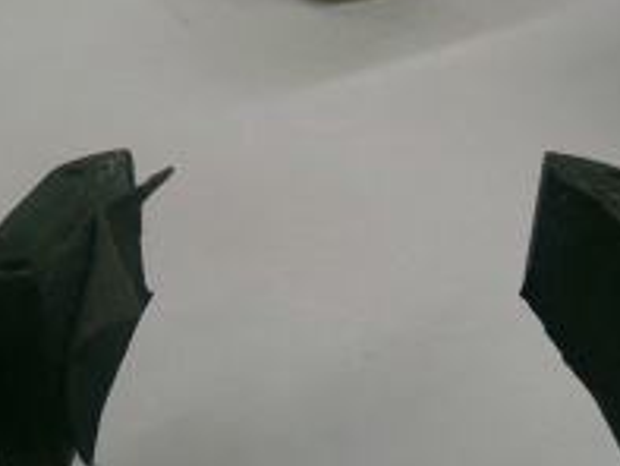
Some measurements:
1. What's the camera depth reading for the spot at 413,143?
~0.264 m
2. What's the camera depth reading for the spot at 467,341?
~0.206 m
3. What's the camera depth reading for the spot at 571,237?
~0.096 m
